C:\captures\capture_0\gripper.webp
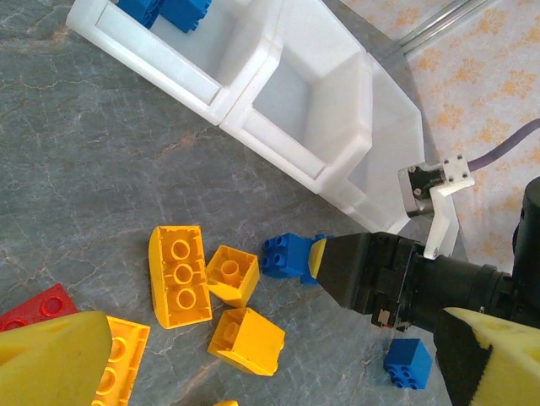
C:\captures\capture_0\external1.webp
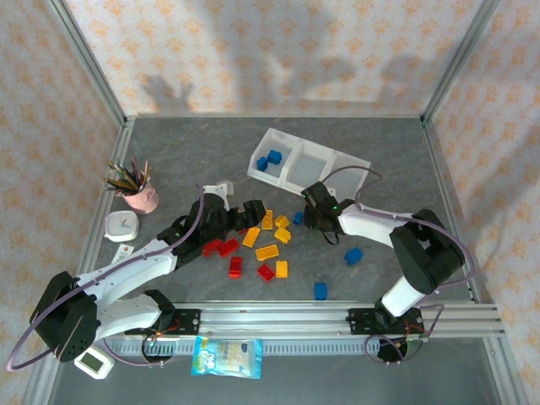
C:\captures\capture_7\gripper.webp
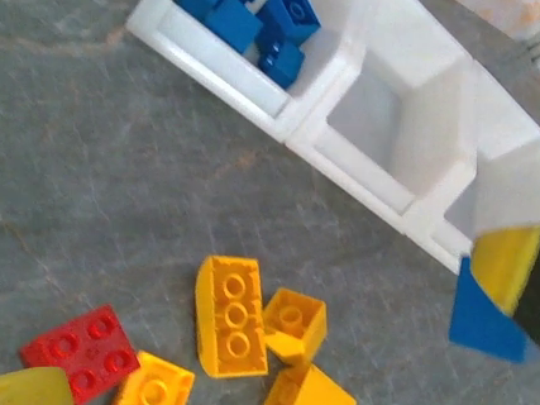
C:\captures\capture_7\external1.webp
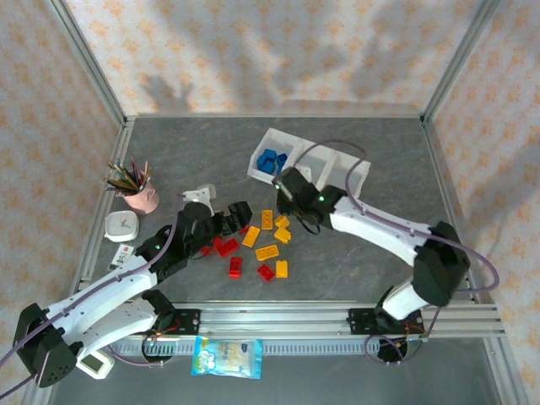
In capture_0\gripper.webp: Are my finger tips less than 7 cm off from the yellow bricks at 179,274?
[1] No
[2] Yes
[1] No
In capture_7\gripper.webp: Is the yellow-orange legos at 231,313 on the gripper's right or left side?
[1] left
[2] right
[1] left
